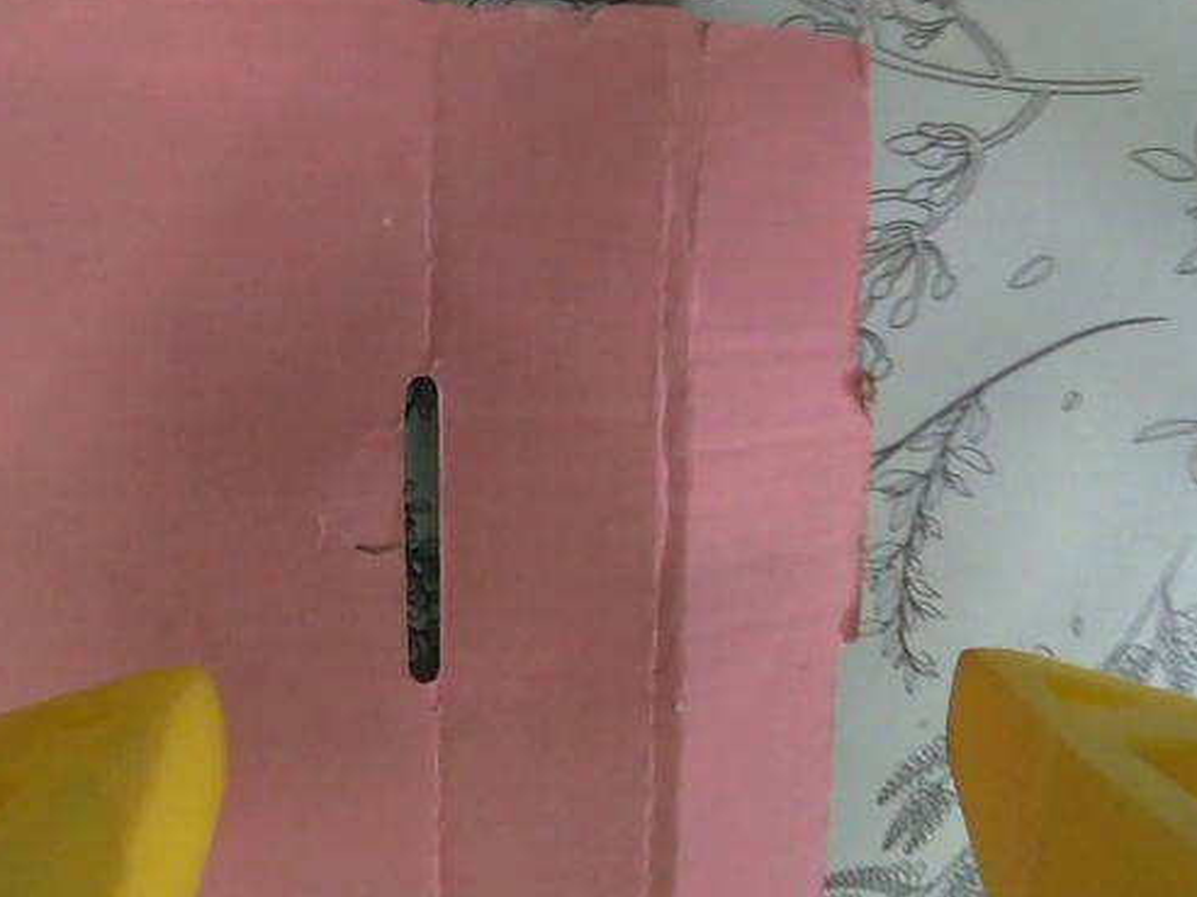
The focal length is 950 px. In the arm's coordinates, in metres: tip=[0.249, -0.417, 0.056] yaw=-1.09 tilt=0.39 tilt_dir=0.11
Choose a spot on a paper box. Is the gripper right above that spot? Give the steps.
Paper box: at (142, 258)
Going straight down, the gripper lands at: (539, 585)
Offset right in the image ≈ -0.049 m
Offset up in the image ≈ 0.045 m
Image right, in the arm's axes = (cos(yaw), sin(yaw)) = (cos(-1.09), sin(-1.09)) = (0.462, -0.887)
Image up, in the arm's axes = (-sin(yaw), cos(yaw)) = (0.887, 0.462)
Move = offset right * image right + offset up * image up = -0.049 * (0.462, -0.887) + 0.045 * (0.887, 0.462) = (0.017, 0.064) m
Goal = tip + move = (0.249, -0.417) + (0.017, 0.064) = (0.266, -0.353) m
Length of the move = sqrt(0.017^2 + 0.064^2) = 0.066 m
Lined up (within 0.02 m)? 0.066 >= 0.02, so no
